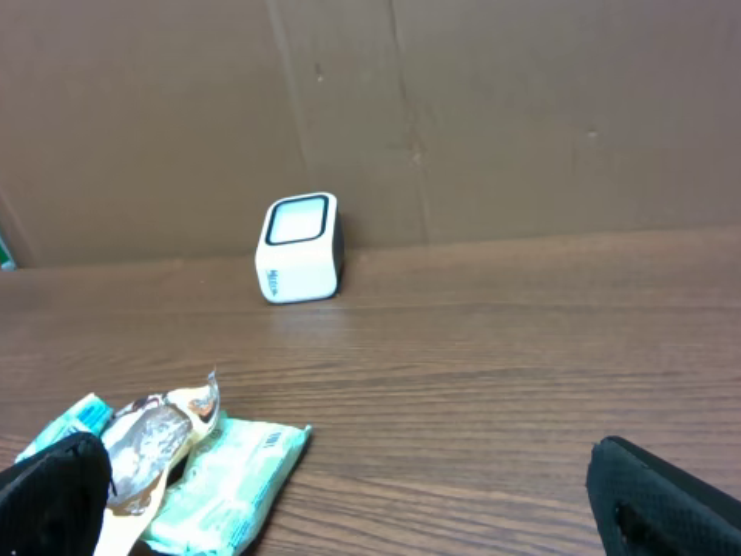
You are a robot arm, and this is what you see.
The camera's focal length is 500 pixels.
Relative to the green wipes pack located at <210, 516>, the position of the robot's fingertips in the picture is higher.
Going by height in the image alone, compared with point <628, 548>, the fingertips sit higher.
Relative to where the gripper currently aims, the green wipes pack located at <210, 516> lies 81 mm left and 171 mm down.
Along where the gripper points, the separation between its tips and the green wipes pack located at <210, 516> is 129 mm.
